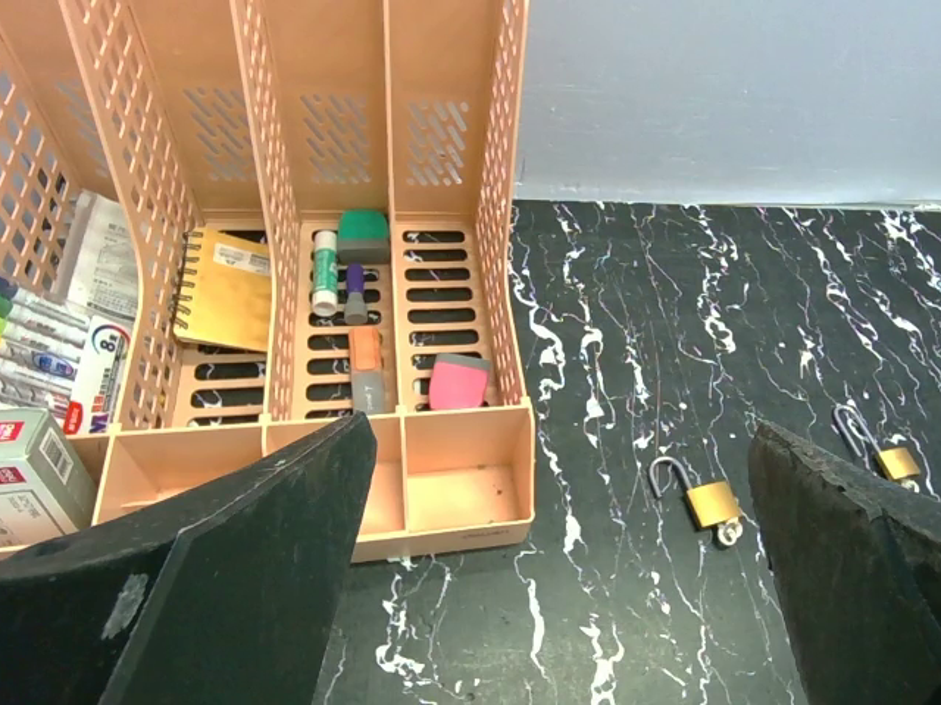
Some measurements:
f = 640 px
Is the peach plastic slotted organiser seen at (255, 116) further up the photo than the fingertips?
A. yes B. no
A. yes
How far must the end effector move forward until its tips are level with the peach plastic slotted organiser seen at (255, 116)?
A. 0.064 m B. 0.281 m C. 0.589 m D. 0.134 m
B. 0.281 m
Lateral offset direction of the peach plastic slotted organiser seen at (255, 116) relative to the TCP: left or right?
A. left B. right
A. left
